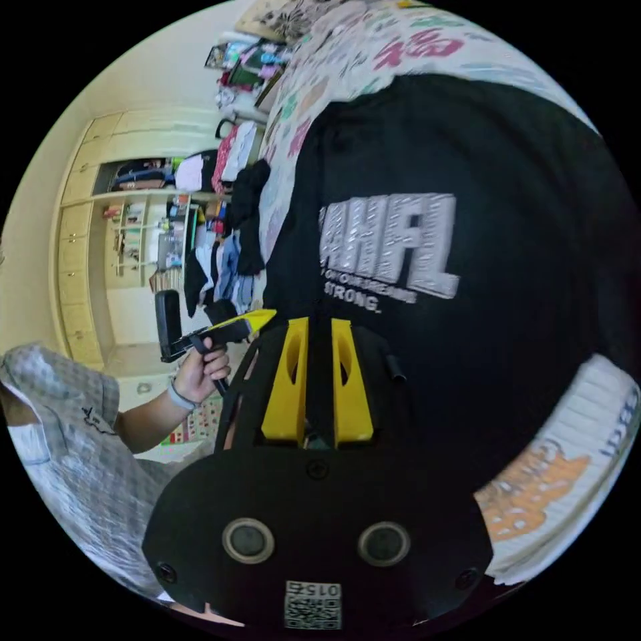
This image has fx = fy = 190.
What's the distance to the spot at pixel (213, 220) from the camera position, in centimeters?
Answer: roughly 199.5 centimeters
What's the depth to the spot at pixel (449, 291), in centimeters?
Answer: roughly 15.0 centimeters
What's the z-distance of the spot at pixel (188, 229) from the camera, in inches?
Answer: roughly 68.5 inches
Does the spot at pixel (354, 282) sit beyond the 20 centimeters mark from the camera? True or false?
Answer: true
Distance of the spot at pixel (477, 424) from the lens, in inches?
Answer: roughly 5.0 inches
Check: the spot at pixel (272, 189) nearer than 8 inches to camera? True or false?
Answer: false
